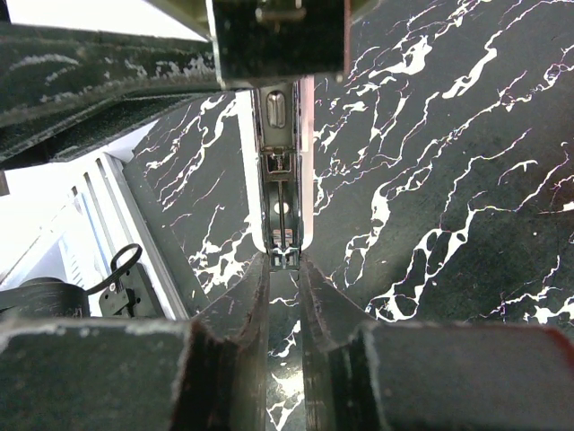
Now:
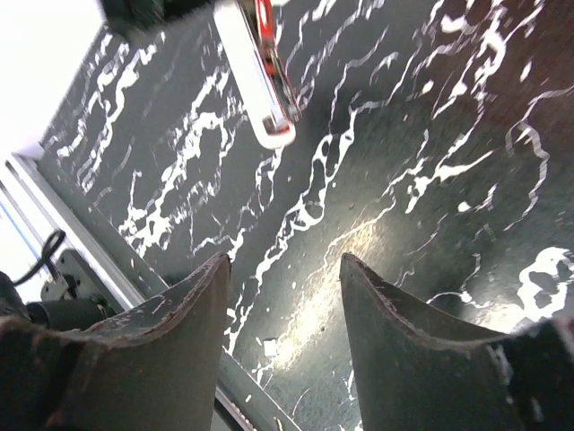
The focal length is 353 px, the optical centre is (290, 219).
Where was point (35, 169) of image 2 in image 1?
[121, 171]
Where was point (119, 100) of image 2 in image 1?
[218, 130]
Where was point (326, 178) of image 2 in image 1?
[425, 274]
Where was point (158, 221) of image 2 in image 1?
[231, 262]
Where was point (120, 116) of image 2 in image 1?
[215, 144]
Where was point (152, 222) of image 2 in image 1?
[224, 260]
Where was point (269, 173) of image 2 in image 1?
[361, 249]
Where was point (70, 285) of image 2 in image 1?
[130, 301]
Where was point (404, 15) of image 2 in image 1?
[550, 123]
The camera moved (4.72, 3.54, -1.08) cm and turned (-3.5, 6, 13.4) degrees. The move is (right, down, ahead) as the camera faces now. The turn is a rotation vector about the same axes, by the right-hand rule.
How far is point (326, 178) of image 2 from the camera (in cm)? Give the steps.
Match in image 1: (425, 274)
Lens distortion: small
Corrected for the turn = (425, 274) rotated by (3.5, -6, -13.4) degrees = (390, 224)
Shift in x = 390 − 326 = 64 px
Pixels from centre = 390 − 290 = 100 px
Depth = (focal length × move right − pixels from centre × move ahead) ÷ shift = (353 × 4.72 − 100 × (-1.08)) ÷ 64 = (1666.16 − (-108)) ÷ 64 = 1774.16 ÷ 64 = 27.7 cm
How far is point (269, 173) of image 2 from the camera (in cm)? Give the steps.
Match in image 1: (361, 249)
Lens distortion: small
Corrected for the turn = (361, 249) rotated by (3.5, -6, -13.4) degrees = (326, 215)
Shift in x = 326 − 269 = 57 px
Pixels from centre = 326 − 290 = 36 px
Depth = (focal length × move right − pixels from centre × move ahead) ÷ shift = (353 × 4.72 − 36 × (-1.08)) ÷ 57 = (1666.16 − (-38.88)) ÷ 57 = 1705.04 ÷ 57 = 29.9 cm
